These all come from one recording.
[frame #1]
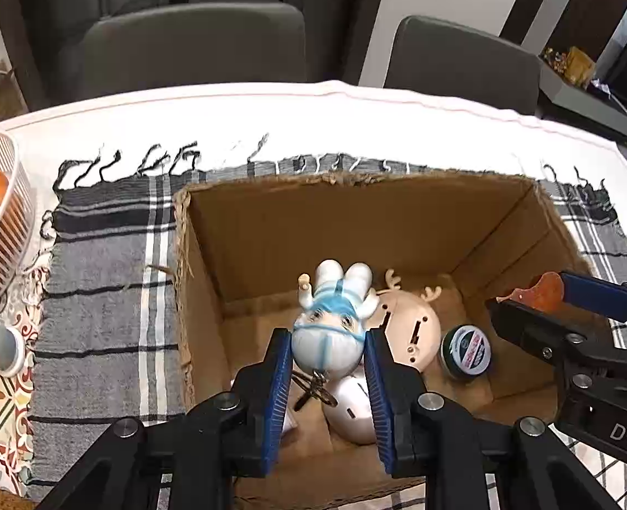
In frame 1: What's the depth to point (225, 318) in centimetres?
about 26.6 cm
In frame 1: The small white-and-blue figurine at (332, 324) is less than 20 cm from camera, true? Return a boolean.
true
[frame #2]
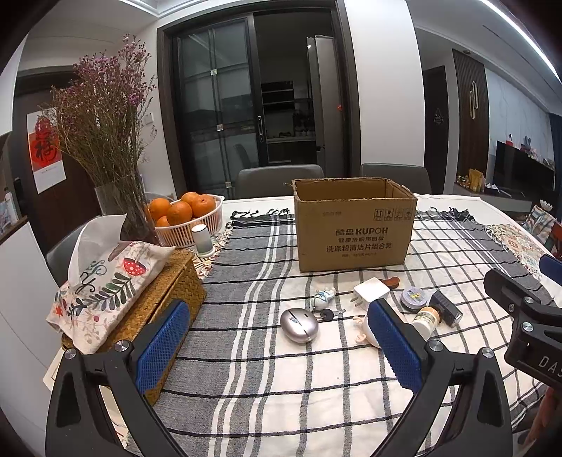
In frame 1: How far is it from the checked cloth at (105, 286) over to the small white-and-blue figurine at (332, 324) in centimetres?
about 25.7 cm
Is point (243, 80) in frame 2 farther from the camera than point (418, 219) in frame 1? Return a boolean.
true
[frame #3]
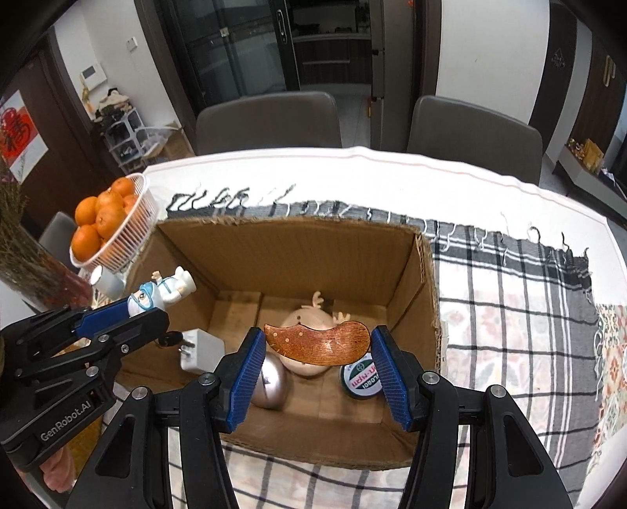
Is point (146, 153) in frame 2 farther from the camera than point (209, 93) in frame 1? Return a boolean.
true
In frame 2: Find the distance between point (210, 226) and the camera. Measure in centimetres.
about 57.8 cm
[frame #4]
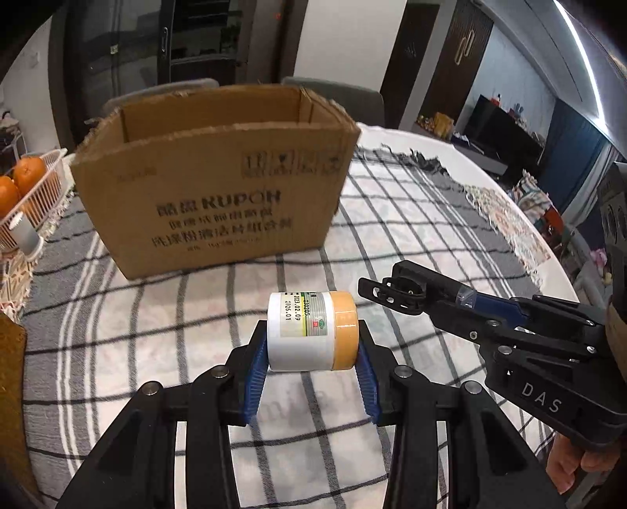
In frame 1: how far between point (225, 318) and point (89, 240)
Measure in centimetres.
about 17.3 cm
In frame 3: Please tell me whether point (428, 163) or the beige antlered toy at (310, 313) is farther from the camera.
point (428, 163)
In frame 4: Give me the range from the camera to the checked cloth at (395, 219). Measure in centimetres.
about 34.5 cm
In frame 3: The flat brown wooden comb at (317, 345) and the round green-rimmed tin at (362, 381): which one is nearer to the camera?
the flat brown wooden comb
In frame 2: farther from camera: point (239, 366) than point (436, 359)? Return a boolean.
true
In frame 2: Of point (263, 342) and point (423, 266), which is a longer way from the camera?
point (423, 266)
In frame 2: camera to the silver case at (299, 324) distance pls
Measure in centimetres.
about 28.3 cm
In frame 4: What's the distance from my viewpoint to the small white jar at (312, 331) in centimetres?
about 9.7 cm
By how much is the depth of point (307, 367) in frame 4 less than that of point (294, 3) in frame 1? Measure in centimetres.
107.8 cm
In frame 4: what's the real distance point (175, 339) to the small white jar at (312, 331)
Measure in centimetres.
about 15.6 cm
